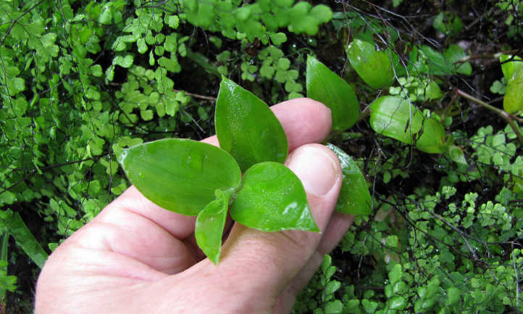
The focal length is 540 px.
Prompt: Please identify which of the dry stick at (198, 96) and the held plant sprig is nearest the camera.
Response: held plant sprig

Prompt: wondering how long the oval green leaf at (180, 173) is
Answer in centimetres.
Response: 4

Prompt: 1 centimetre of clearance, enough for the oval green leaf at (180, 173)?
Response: Nope

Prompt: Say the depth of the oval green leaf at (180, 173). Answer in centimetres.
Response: 19

